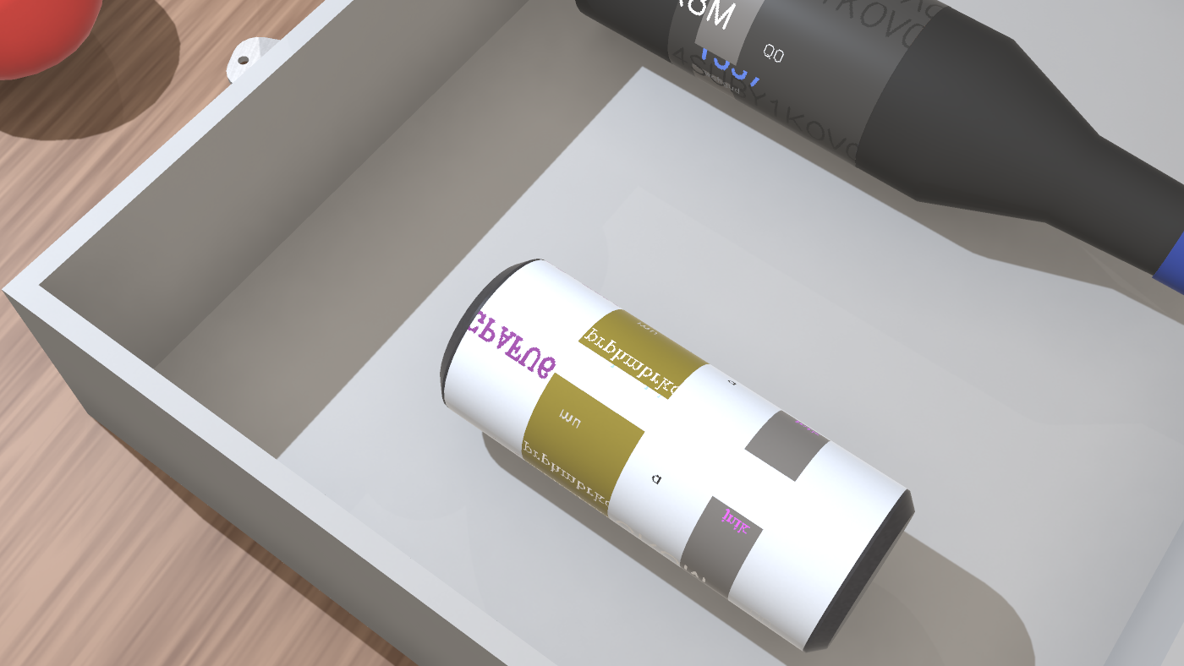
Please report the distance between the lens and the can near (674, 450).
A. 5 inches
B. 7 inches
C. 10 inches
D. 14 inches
D
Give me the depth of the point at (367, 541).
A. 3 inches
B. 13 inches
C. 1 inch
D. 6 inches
B
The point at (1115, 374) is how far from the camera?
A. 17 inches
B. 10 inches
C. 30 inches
A
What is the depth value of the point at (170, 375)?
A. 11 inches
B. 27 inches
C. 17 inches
C
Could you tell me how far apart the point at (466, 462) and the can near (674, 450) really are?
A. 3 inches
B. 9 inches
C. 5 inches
A
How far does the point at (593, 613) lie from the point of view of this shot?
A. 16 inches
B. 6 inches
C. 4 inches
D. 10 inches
A
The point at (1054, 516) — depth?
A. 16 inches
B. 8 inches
A
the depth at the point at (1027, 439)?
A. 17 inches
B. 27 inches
A
